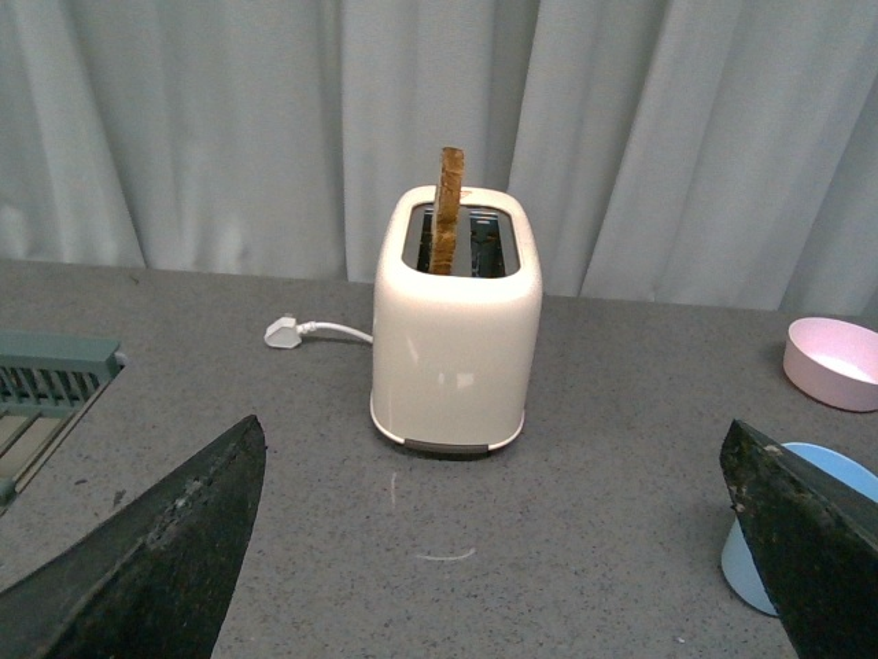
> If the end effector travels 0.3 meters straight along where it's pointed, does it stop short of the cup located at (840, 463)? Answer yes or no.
No.
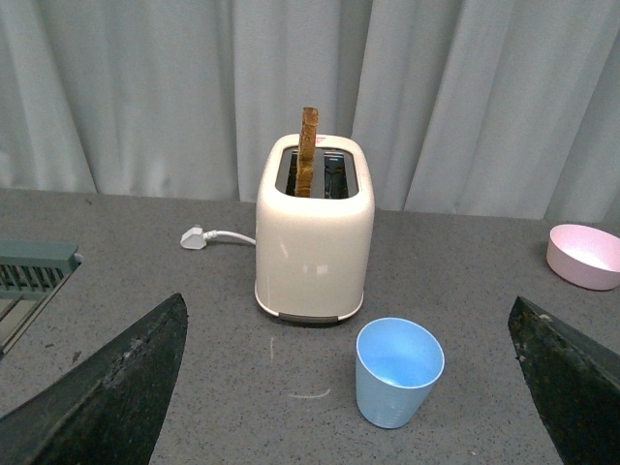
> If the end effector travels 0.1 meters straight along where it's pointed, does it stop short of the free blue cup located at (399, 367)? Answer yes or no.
Yes.
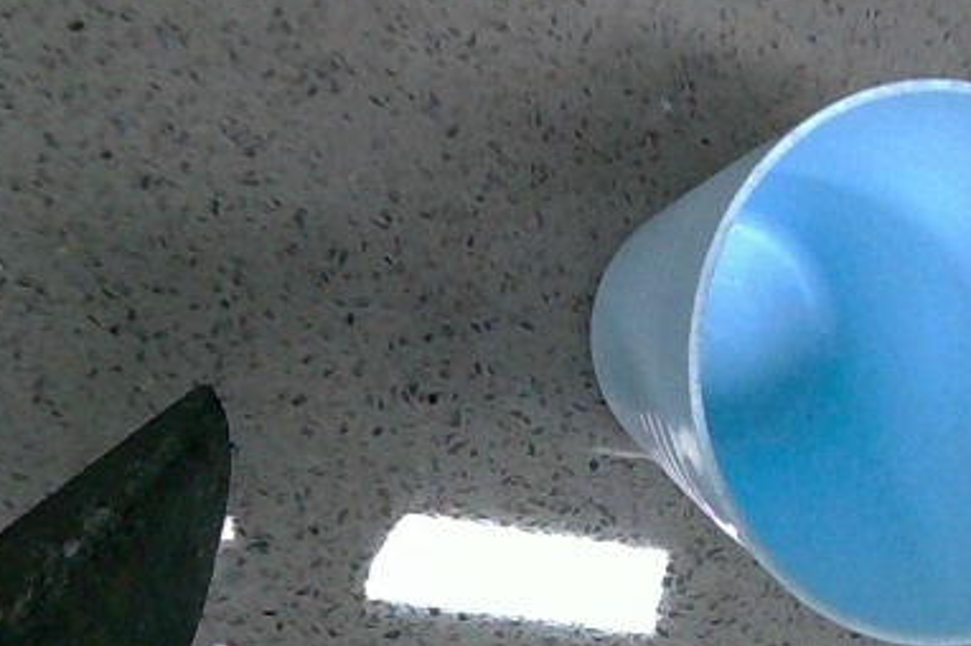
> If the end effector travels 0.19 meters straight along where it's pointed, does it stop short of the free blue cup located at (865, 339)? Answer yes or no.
No.
